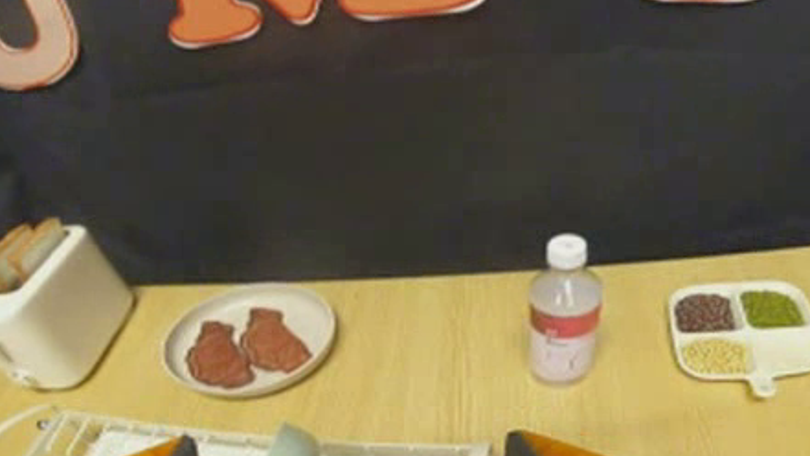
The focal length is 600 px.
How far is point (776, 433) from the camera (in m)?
0.394
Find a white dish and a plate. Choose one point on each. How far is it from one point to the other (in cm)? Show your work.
White dish: pixel (785, 346), depth ≈ 45.1 cm
Plate: pixel (303, 309), depth ≈ 69.1 cm
Difference across the image ≈ 46.9 cm
Depth difference = 69.1 − 45.1 = 24.0 cm
Distance = √(difference across the image² + depth difference²) = √(46.9² + 24.0²) = 52.7 cm
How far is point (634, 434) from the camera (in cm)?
45.3
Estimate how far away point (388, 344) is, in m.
0.634
